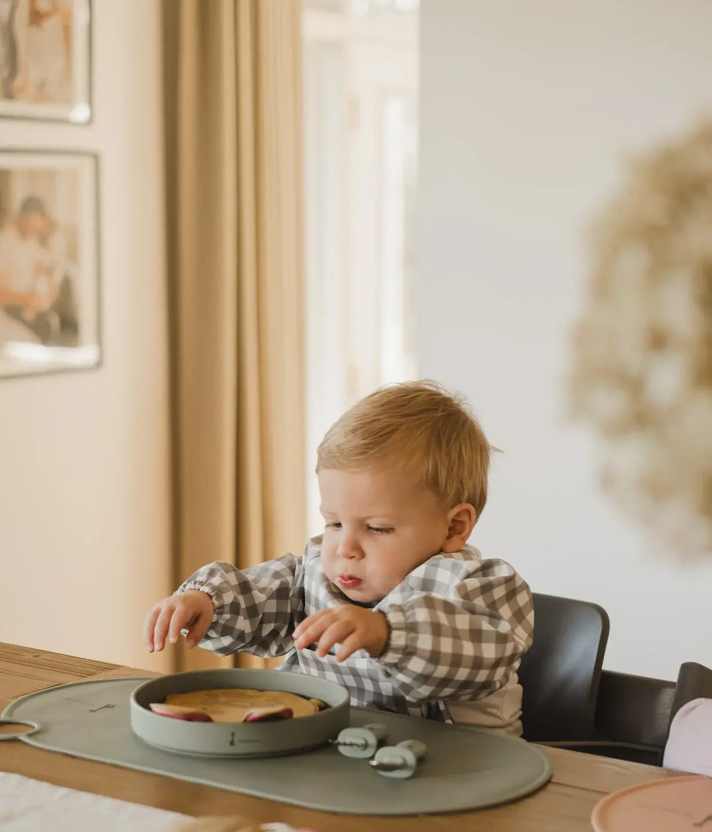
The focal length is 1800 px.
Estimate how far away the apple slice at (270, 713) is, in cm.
147.1
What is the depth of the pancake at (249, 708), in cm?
155.1
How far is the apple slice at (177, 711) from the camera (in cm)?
149.2
